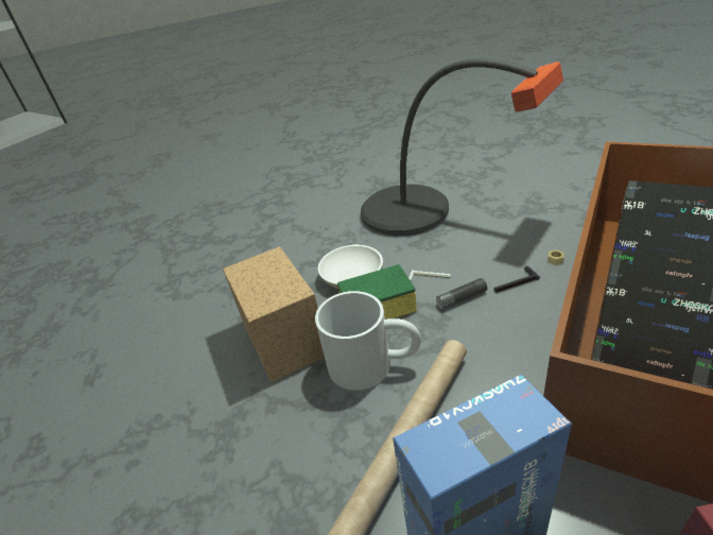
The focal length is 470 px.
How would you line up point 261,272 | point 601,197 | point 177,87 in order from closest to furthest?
point 261,272 → point 601,197 → point 177,87

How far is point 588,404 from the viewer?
15.11 inches

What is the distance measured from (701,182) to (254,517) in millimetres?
650

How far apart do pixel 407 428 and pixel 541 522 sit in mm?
137

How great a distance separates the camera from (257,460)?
1.525 ft

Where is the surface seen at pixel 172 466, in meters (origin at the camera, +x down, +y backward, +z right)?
(0.201, -0.471, -0.186)

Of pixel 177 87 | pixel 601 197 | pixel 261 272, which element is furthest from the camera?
pixel 177 87

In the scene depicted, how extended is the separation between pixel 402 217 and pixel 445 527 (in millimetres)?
532

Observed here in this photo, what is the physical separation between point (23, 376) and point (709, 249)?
777mm

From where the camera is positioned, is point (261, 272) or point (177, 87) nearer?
point (261, 272)

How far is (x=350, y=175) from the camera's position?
36.89 inches

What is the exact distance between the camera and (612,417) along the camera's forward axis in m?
0.38

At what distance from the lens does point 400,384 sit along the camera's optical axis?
0.52m

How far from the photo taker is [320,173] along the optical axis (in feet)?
3.16

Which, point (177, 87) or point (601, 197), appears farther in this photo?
point (177, 87)

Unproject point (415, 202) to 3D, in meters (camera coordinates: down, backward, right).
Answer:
(-0.108, -0.785, 0.096)

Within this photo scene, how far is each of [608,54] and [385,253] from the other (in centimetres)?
101.7

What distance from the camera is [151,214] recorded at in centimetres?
92.3

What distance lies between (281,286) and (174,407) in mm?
186

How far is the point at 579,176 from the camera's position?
81.3 centimetres

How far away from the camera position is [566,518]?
15.35 inches

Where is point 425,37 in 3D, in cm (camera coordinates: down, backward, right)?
(-84.4, -175.3, 25.3)
